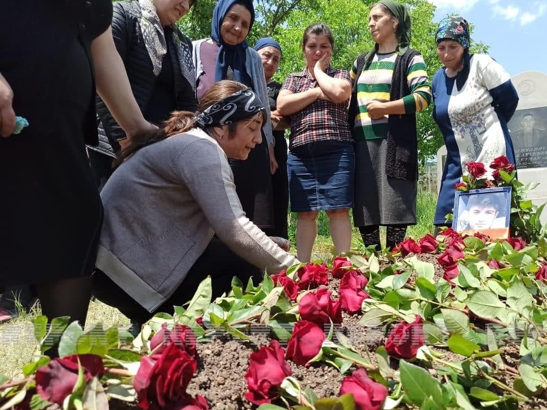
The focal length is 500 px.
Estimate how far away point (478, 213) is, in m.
2.492
